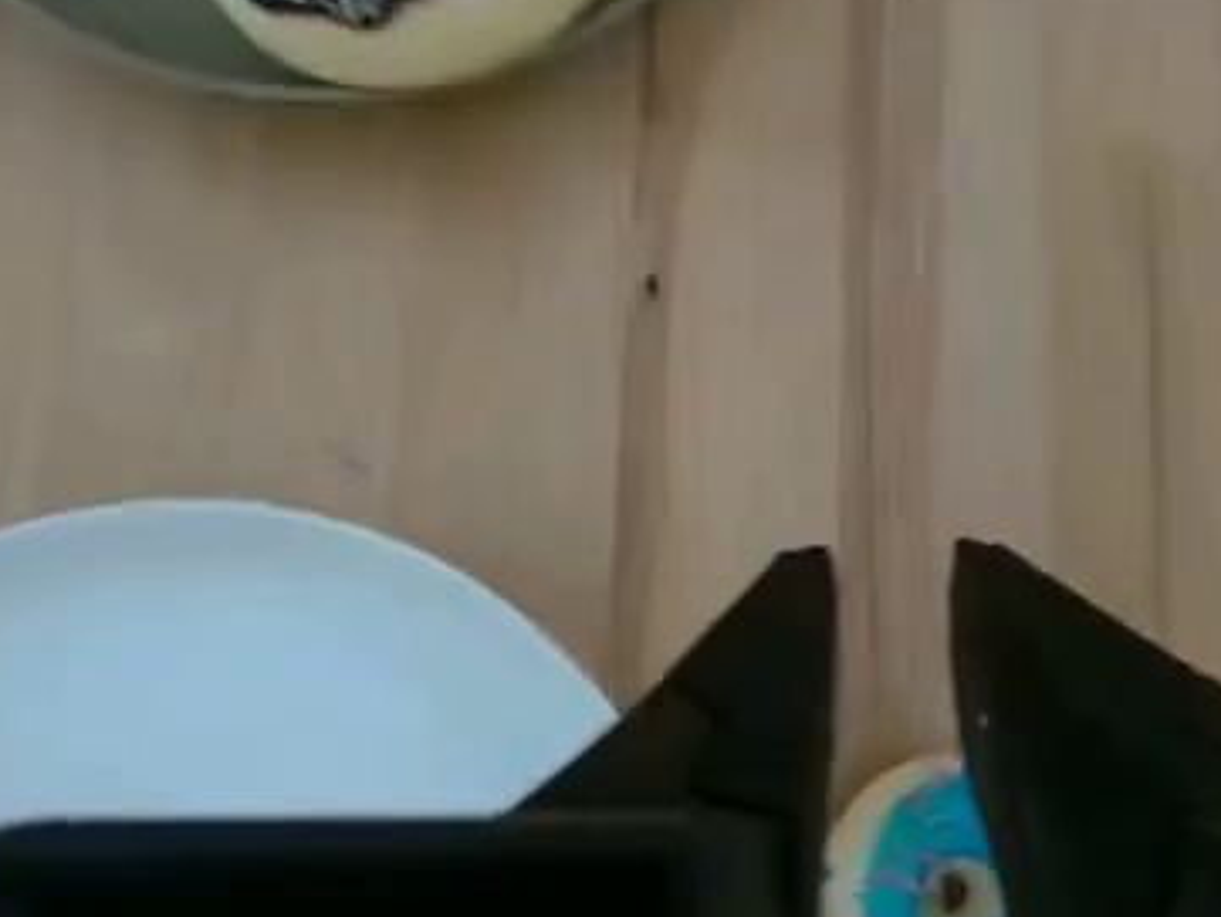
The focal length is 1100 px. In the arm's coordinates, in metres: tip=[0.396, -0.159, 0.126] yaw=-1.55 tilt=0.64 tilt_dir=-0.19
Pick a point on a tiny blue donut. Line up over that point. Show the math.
Tiny blue donut: pixel (914, 878)
Spot straight below the gripper: (727, 637)
Offset right in the picture ≈ 0.039 m
Offset up in the picture ≈ -0.049 m
Picture right, in the arm's axes = (cos(yaw), sin(yaw)) = (cos(-1.55), sin(-1.55)) = (0.021, -1.000)
Picture up, in the arm's axes = (-sin(yaw), cos(yaw)) = (1.000, 0.021)
Move = offset right * picture right + offset up * picture up = 0.039 * (0.021, -1.000) + (-0.049) * (1.000, 0.021) = (-0.048, -0.040) m
New position = tip + move = (0.396, -0.159) + (-0.048, -0.040) = (0.348, -0.199) m
Distance to move = sqrt((-0.048)^2 + (-0.040)^2) = 0.062 m
Lined up before moving (within 0.02 m)? 0.062 >= 0.02, so no
